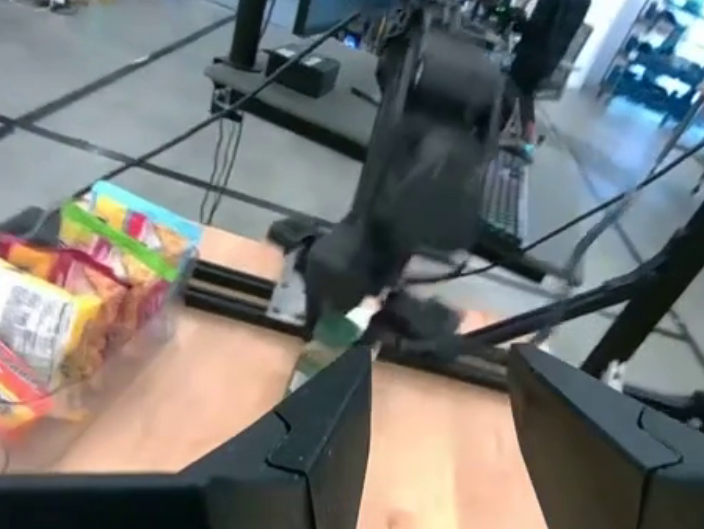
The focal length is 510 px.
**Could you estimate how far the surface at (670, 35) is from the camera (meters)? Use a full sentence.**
The surface at (670, 35) lies at roughly 4.75 m from the camera.

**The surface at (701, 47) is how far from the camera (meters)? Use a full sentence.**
From where the picture was taken, the surface at (701, 47) is about 4.67 m away.

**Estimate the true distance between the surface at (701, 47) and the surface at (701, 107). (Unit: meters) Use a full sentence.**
The straight-line distance between the surface at (701, 47) and the surface at (701, 107) is 0.60 m.

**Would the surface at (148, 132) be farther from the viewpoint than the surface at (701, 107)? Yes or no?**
No

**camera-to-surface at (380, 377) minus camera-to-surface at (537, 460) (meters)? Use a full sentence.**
Along the viewing axis, the surface at (380, 377) lies beyond the surface at (537, 460) by 0.56 m.

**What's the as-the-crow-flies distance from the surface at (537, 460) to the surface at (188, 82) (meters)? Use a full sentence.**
The straight-line distance between the surface at (537, 460) and the surface at (188, 82) is 3.74 m.

